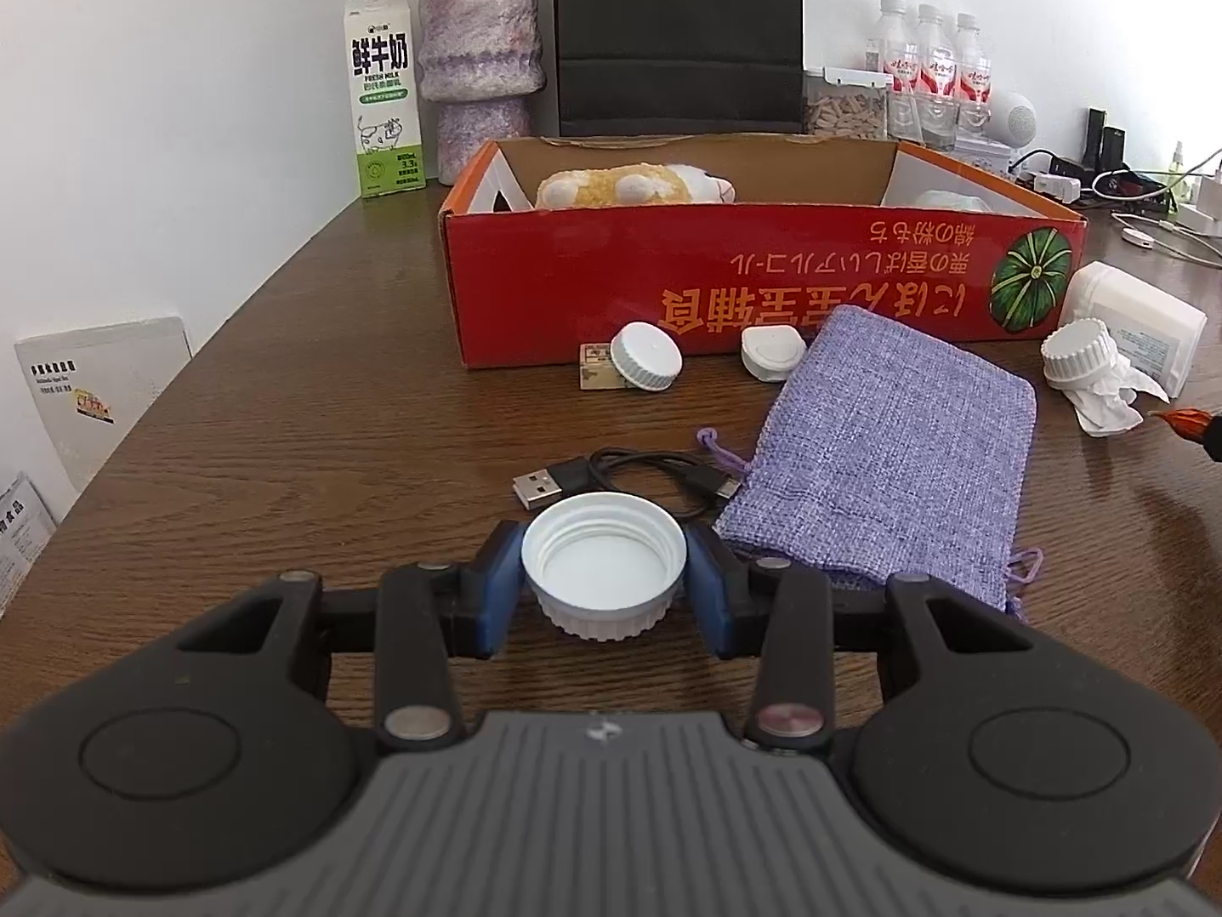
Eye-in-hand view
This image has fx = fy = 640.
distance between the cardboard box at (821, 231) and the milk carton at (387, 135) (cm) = 52
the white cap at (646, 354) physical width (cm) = 3
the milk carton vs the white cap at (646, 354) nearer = white cap
